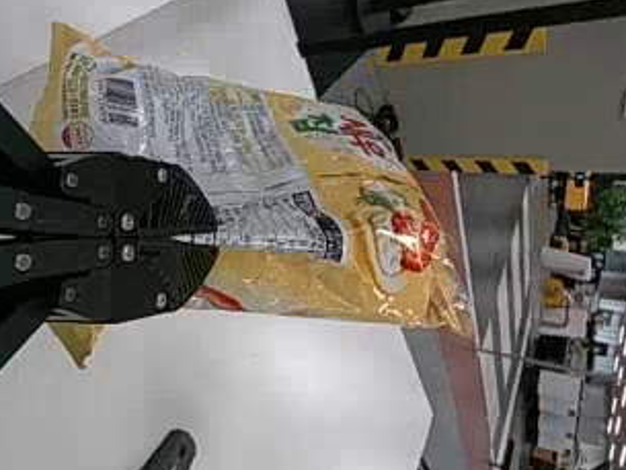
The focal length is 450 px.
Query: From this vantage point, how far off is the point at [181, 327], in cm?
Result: 44.5
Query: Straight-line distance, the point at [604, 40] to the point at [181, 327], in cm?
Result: 199.7
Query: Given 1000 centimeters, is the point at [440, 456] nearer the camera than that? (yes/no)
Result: Yes.
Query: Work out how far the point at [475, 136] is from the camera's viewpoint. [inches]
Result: 85.6
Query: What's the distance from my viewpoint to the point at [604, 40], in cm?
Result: 167.9
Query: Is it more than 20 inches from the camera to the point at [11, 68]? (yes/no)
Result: No.
